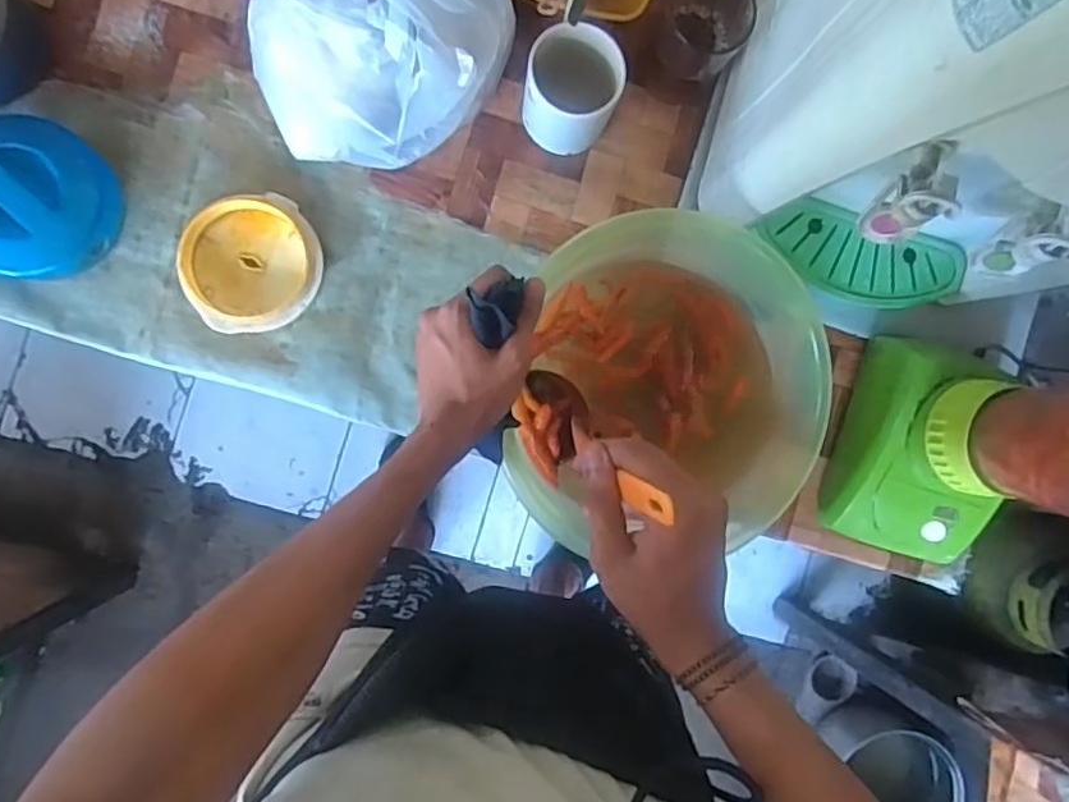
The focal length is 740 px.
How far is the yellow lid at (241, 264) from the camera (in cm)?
66.0
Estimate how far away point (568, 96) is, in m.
0.62
